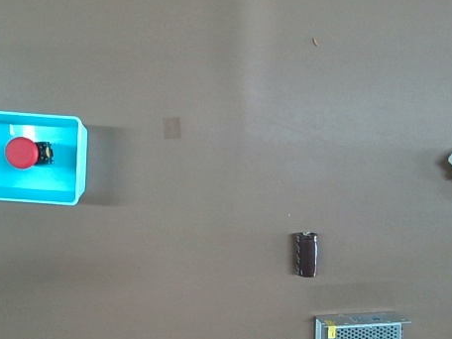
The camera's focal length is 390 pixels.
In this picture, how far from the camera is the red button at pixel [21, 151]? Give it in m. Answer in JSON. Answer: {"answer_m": 0.452}
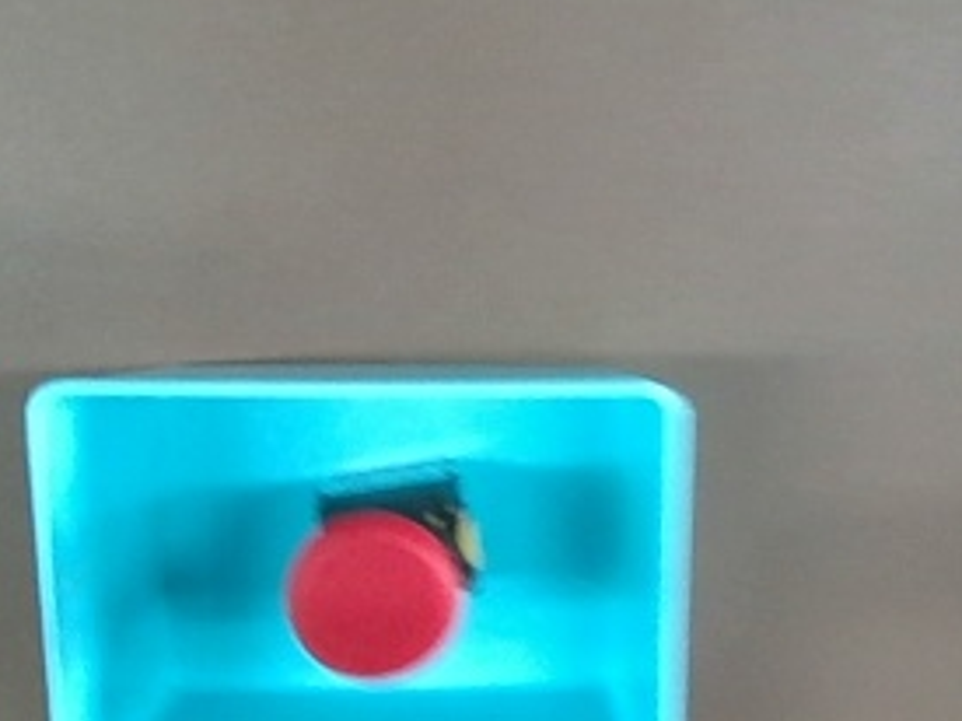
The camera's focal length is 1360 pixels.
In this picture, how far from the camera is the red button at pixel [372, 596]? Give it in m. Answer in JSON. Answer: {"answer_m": 0.294}
